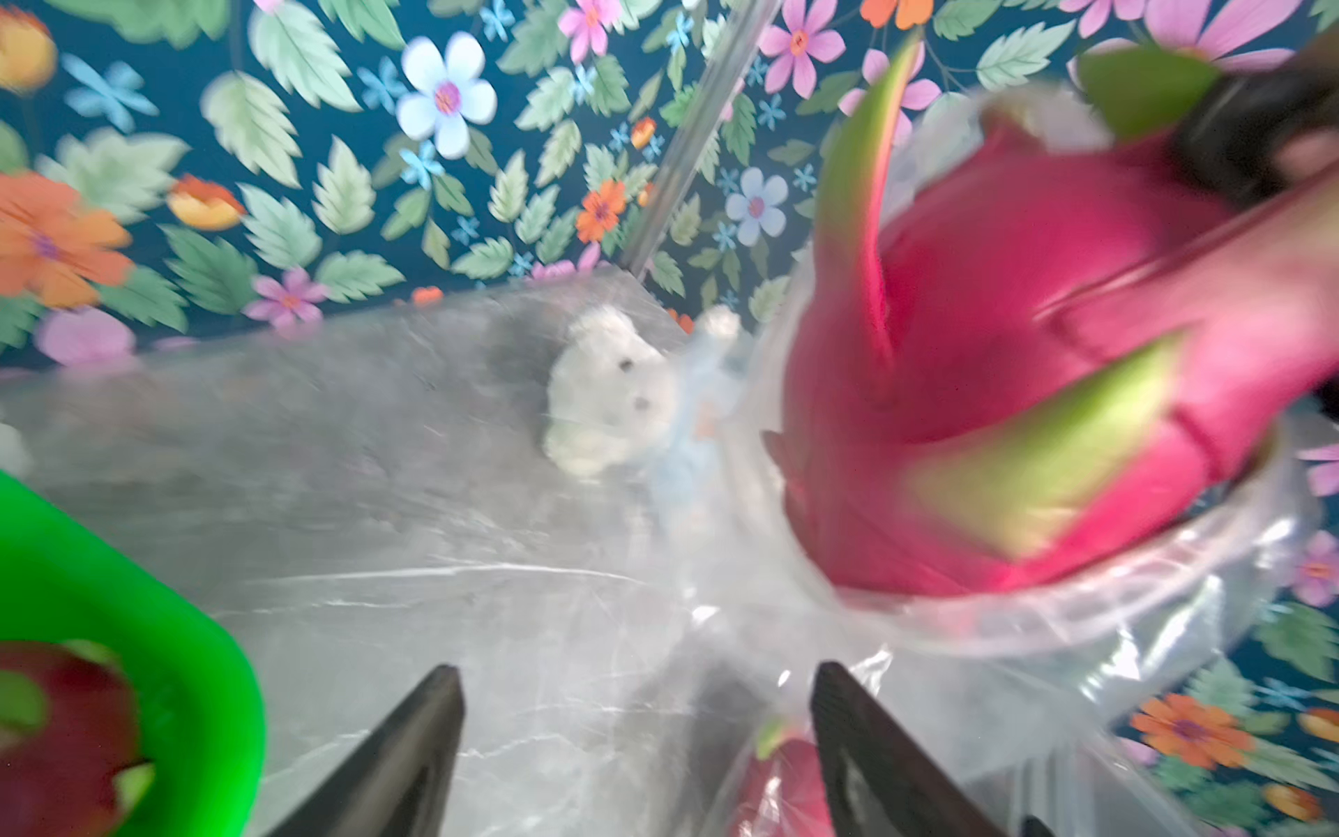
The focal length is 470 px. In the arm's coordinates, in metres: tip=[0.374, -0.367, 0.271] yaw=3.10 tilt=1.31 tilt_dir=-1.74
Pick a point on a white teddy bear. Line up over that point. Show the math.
White teddy bear: pixel (630, 408)
Spot straight below the gripper: below the picture
Offset right in the picture ≈ 0.060 m
Offset up in the picture ≈ 0.265 m
Picture right, in the arm's axes = (cos(yaw), sin(yaw)) = (cos(3.10), sin(3.10)) = (-0.999, 0.042)
Picture up, in the arm's axes = (-sin(yaw), cos(yaw)) = (-0.042, -0.999)
Move = offset right × picture right + offset up × picture up = 0.060 × (-0.999, 0.042) + 0.265 × (-0.042, -0.999) = (-0.071, -0.262) m
Target = tip + move = (0.374, -0.367) + (-0.071, -0.262) = (0.303, -0.629) m
Distance to move = √((-0.071)² + (-0.262)²) = 0.271 m
Lined up before the move (within 0.02 m)? 0.271 ≥ 0.02, so no
